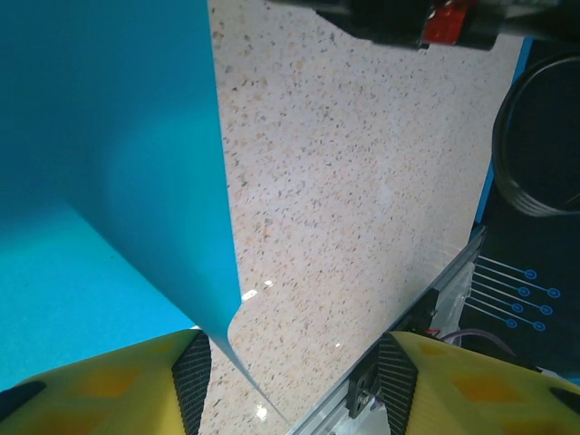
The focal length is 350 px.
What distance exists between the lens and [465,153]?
40.3cm

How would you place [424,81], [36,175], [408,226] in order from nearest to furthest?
[36,175]
[424,81]
[408,226]

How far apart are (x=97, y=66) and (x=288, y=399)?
0.838ft

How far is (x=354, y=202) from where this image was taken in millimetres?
249

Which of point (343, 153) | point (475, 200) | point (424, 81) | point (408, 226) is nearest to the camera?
point (343, 153)

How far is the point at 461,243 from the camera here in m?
0.528

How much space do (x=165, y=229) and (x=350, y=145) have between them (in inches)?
5.07

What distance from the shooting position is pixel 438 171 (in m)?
0.356

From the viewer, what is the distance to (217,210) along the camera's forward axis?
0.158 meters

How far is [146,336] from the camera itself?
151 mm

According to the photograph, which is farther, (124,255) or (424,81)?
(424,81)

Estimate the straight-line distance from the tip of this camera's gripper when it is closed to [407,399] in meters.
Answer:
0.031

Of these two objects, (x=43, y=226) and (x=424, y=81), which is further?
(x=424, y=81)

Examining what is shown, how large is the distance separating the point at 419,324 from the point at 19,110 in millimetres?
462

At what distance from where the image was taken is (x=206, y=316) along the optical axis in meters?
0.175

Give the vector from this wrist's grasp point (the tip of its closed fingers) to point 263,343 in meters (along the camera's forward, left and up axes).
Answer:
(0.128, 0.018, -0.045)

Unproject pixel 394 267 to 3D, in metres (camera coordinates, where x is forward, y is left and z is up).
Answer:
(0.351, -0.104, -0.051)

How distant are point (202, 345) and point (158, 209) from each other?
2.62 inches

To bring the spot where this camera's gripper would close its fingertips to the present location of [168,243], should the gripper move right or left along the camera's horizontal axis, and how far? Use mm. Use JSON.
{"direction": "left", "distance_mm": 51}

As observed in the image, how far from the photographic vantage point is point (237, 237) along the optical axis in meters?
0.174

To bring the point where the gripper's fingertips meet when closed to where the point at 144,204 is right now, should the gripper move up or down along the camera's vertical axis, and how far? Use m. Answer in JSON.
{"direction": "up", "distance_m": 0.039}

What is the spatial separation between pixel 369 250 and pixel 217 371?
6.10 inches

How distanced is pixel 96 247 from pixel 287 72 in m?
0.110

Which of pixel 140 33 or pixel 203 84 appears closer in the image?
pixel 140 33

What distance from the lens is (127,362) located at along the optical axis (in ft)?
0.232

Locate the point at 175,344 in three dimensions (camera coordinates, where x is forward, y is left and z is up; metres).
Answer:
(0.079, 0.026, -0.029)

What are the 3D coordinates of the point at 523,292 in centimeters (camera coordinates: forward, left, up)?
(59.8, -40.0, -12.9)
